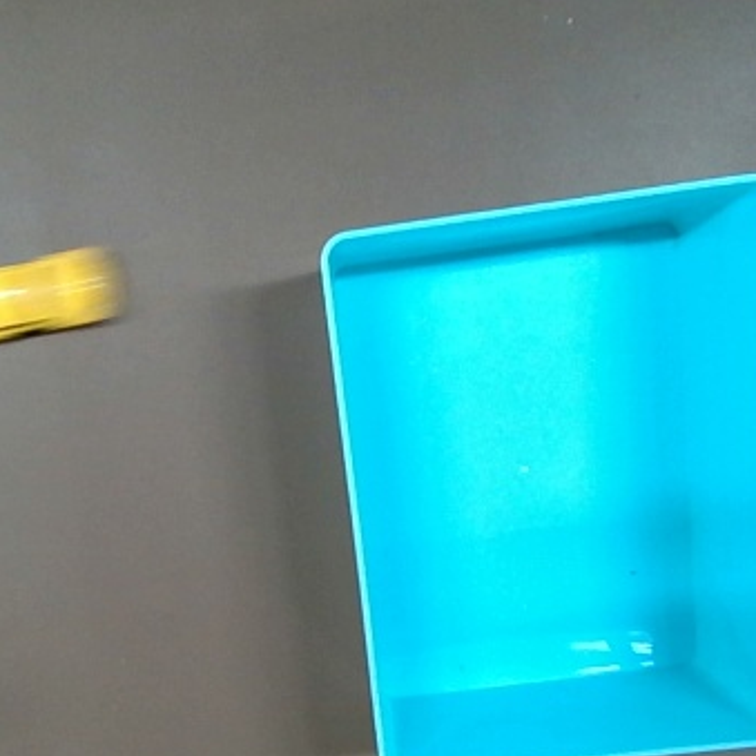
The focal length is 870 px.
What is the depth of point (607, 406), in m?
0.568
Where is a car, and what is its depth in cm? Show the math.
Pixel: (18, 302)
Endpoints: (11, 266), (25, 336)
Apparent size = sqrt((25 - 11)^2 + (336 - 266)^2) = 71 px
Real size: about 4.6 cm
Distance from the camera = focal length * real size / apparent size = 870 * 4.6 / 71 = 56.4 cm
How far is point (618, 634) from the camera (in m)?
0.595
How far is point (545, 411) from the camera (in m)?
0.570
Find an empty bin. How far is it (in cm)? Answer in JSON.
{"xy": [549, 210], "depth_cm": 45.4}
